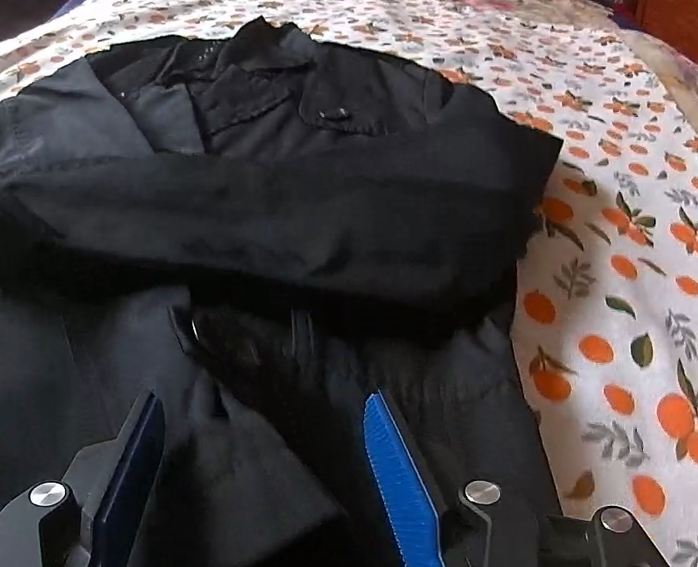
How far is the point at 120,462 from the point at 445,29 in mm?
776

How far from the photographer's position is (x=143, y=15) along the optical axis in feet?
2.15

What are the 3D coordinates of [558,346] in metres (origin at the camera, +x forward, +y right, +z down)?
(0.223, 0.107, 0.031)

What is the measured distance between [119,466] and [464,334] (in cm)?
14.4

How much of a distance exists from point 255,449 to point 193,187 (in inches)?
5.91

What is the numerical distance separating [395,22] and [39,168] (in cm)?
60.0

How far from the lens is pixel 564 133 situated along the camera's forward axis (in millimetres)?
411

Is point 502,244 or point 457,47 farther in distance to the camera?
point 457,47

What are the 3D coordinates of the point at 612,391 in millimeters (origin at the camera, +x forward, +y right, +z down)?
(202, 130, 51)

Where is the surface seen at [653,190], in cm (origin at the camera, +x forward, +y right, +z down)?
(34.4, 26.7, -7.7)

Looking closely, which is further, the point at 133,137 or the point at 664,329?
the point at 133,137

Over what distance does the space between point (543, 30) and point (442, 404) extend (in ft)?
2.86

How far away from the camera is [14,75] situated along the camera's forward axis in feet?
1.51

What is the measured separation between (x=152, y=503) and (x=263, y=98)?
363 millimetres

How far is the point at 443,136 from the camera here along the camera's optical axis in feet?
0.90

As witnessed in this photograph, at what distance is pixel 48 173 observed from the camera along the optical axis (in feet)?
0.71

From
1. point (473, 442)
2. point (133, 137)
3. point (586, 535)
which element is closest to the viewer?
point (586, 535)

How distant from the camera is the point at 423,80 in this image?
0.42 meters

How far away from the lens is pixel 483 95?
1.129 ft

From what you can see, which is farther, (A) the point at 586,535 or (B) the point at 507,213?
(B) the point at 507,213

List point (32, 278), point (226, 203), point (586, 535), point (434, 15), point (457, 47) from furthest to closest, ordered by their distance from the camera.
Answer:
point (434, 15), point (457, 47), point (226, 203), point (32, 278), point (586, 535)

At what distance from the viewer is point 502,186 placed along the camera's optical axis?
0.24 metres

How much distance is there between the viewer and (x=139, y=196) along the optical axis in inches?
8.14
